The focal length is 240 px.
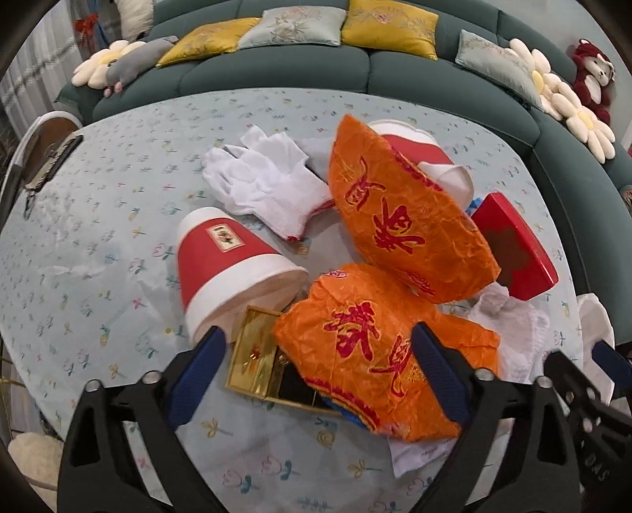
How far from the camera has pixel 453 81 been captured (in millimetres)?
578

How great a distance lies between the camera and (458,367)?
0.071 m

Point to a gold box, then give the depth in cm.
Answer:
[256, 359], 13.3 cm

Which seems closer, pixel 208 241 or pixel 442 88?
pixel 208 241

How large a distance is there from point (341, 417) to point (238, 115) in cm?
37.8

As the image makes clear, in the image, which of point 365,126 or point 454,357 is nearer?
point 454,357

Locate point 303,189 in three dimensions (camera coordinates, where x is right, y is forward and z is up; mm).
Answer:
(-11, 203, 57)

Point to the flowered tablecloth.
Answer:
(98,220)

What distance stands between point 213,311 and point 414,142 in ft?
0.639

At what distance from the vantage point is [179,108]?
0.341m

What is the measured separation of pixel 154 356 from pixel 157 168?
0.231 m

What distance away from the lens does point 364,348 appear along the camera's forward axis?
0.119 m

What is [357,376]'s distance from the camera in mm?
112

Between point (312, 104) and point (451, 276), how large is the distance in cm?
32.2

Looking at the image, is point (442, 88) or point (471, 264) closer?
point (471, 264)

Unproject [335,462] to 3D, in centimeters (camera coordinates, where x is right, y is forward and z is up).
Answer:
(1.2, 11.0, -12.8)

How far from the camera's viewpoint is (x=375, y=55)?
67.0 centimetres

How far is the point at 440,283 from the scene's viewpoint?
0.126 metres

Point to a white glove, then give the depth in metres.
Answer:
(261, 181), 0.216 metres

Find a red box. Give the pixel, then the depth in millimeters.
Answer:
[513, 253], 145 millimeters

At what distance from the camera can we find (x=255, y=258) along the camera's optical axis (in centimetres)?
13.7
